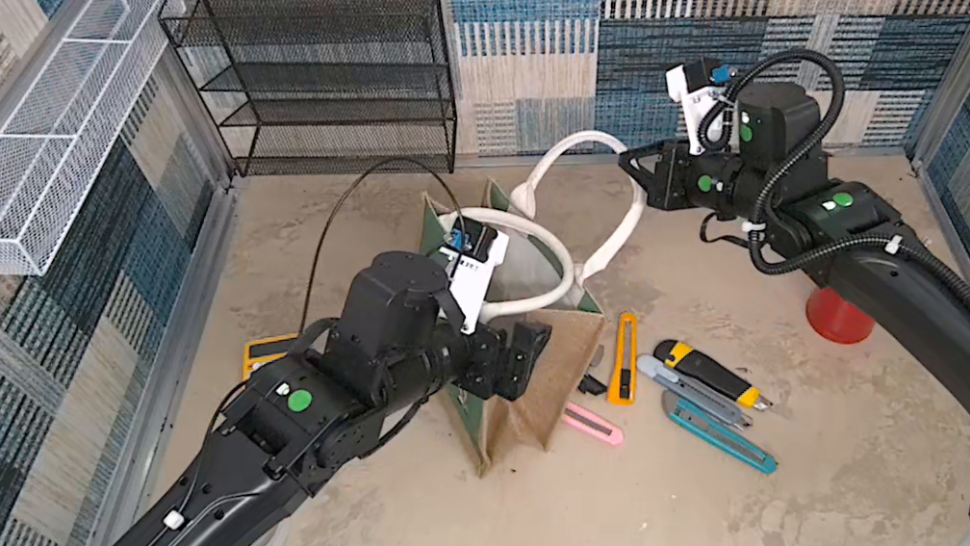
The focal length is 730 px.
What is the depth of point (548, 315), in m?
0.752
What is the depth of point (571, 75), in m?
1.149
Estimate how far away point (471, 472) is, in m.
0.896
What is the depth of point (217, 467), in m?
0.459
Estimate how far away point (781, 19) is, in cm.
108.2
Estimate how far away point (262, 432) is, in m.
0.471
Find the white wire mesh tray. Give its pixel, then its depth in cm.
(129, 17), 93.7 cm
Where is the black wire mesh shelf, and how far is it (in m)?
(299, 63), 1.114 m
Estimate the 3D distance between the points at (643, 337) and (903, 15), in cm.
60.5
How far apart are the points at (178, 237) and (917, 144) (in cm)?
121.8
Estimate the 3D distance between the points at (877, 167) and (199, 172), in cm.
113.7
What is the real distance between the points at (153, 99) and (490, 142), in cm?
51.3
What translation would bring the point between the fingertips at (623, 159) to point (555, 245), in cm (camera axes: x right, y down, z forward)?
-7.3, 9.4, 1.7
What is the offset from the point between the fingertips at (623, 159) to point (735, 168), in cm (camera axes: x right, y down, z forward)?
9.2, 2.0, -11.8
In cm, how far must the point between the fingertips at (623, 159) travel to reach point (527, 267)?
17.5
